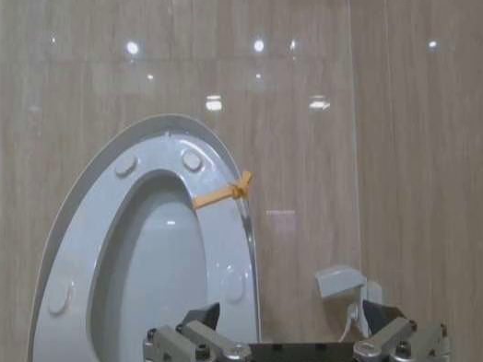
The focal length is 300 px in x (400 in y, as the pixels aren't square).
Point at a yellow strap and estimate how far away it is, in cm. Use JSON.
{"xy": [236, 190], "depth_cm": 57.6}
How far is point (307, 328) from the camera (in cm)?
84.9
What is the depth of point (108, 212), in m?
0.561
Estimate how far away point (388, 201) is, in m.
0.670
